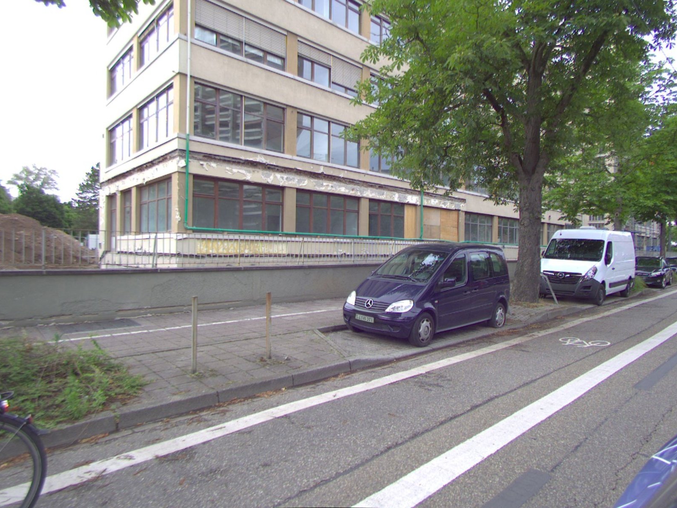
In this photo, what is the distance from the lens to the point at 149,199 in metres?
23.1

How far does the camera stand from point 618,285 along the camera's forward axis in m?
14.7

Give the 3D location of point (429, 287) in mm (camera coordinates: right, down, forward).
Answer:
(1592, 559, 7409)

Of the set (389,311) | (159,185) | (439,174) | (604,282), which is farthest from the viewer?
(159,185)

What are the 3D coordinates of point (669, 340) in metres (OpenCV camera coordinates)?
(5.91, 1.47, 7.66)

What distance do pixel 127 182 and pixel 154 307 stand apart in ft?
56.4

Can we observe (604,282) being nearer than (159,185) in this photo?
Yes

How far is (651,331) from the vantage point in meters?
8.57

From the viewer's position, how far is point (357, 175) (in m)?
25.8

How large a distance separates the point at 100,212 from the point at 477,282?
86.9 feet

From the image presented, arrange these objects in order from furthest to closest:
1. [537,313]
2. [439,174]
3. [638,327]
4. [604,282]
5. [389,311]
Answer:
[439,174] > [604,282] > [537,313] > [638,327] > [389,311]

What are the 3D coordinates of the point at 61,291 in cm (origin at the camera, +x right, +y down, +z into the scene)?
(-508, 67, 759)

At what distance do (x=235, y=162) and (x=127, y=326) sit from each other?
13.9 metres

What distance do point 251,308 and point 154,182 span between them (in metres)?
14.0

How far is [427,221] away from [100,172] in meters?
22.8

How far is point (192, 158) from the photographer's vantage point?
18717 mm

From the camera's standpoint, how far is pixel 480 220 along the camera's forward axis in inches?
1559

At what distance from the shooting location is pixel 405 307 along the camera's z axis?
24.1 feet

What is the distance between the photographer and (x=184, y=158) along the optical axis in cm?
1840

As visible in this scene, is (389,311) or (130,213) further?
(130,213)

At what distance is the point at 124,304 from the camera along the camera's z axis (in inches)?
329

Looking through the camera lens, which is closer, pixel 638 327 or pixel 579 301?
pixel 638 327

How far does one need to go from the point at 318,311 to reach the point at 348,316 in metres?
1.85
